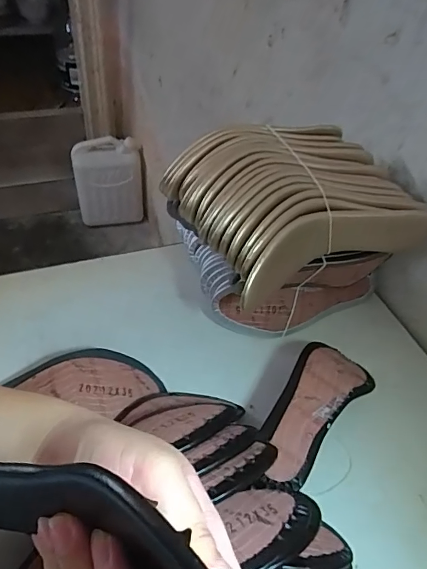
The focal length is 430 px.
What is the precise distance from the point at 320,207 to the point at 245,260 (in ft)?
0.287

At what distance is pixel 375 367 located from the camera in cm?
50.7

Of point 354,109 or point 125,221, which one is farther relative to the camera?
point 125,221

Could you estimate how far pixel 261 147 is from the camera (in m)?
0.448

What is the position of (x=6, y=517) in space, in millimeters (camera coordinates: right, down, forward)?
(-95, 107, 192)

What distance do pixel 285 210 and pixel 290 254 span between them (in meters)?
0.041

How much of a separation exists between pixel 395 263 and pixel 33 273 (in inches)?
18.68

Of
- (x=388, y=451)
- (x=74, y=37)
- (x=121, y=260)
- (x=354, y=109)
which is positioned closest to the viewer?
(x=388, y=451)

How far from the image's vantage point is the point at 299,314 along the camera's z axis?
52.4cm

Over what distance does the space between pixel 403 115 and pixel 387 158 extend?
48 mm

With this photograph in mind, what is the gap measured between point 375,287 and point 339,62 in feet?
0.985

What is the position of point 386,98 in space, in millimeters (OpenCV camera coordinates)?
(192, -206, 494)

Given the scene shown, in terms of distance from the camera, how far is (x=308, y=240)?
1.331ft

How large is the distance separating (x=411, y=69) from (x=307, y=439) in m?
0.388

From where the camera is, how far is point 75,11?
167.1 centimetres

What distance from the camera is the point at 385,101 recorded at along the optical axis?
1.620 ft

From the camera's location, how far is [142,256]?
0.617 meters

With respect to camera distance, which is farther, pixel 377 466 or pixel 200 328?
pixel 200 328

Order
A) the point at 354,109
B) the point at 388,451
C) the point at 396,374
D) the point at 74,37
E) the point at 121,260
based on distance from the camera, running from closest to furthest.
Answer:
the point at 388,451
the point at 396,374
the point at 354,109
the point at 121,260
the point at 74,37

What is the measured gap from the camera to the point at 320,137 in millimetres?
489

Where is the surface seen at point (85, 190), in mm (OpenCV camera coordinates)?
(-526, -384, 1763)

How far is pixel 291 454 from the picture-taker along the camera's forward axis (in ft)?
1.197

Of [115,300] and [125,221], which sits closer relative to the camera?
[115,300]
